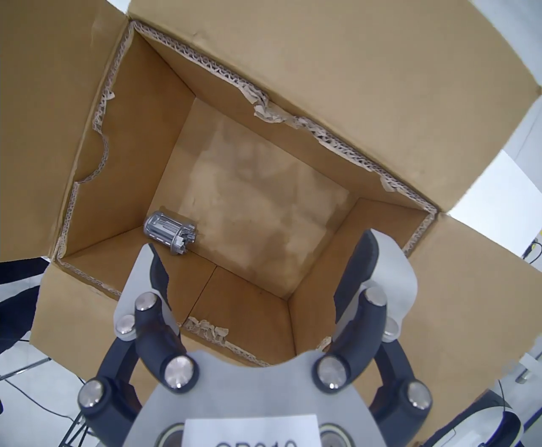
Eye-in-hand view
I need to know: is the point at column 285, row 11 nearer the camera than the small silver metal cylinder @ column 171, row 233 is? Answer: yes
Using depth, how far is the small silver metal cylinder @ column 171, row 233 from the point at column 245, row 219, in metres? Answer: 0.115 metres
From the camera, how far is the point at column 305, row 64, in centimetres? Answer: 15.0 centimetres
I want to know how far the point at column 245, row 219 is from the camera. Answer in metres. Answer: 0.345 metres
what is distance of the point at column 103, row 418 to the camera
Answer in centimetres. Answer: 6.2 centimetres
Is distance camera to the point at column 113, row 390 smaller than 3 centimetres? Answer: no
